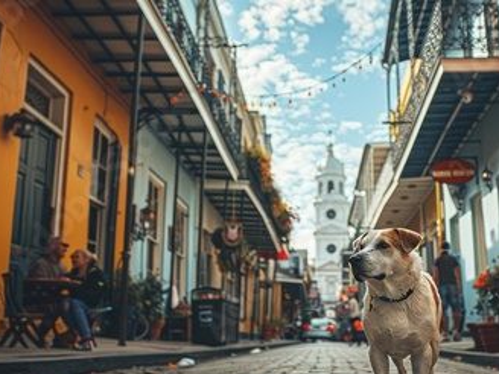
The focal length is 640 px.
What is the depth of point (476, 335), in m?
8.773
